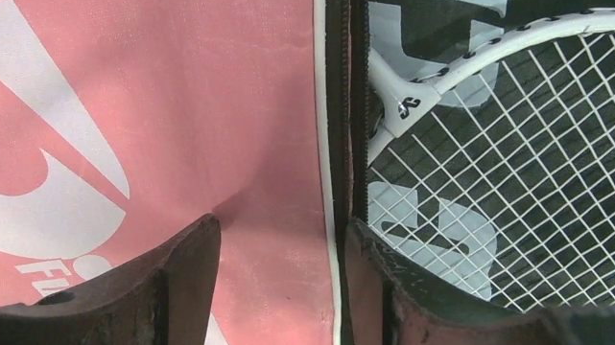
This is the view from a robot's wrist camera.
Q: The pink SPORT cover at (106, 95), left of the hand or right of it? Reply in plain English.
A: Relative to my fingers, the pink SPORT cover is on my left.
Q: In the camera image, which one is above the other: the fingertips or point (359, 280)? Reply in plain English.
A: The fingertips appear above point (359, 280) in the camera image.
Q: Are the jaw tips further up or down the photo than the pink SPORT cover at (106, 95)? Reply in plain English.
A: The jaw tips are further down in the photo.
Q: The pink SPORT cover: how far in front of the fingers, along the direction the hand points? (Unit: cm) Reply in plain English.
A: In the pointing direction, the distance still to close between the jaws and the pink SPORT cover is 2.1 cm.
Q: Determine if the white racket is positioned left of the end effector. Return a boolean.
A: false
